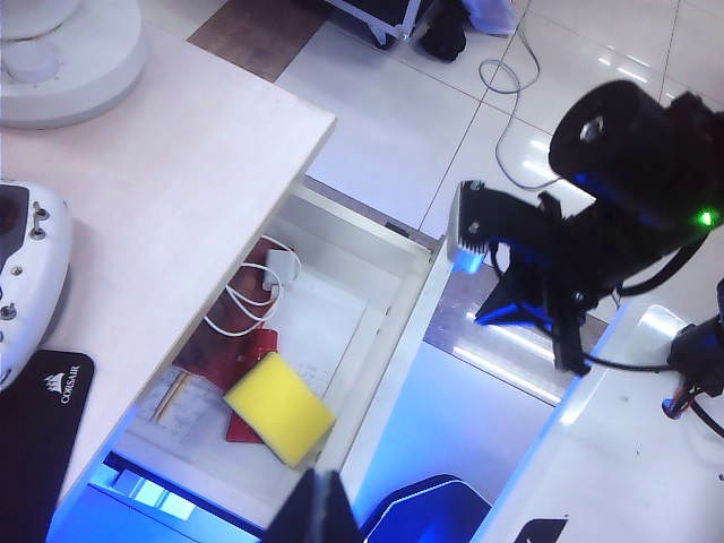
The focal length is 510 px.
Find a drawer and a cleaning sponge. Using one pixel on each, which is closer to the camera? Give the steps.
Drawer: at (355, 317), depth ~ 65.3 cm
Cleaning sponge: at (273, 398), depth ~ 53.7 cm
Comparison: 53.7 < 65.3
Closer: cleaning sponge
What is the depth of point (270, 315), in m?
0.61
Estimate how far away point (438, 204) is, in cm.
154.9
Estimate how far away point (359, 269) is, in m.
0.69
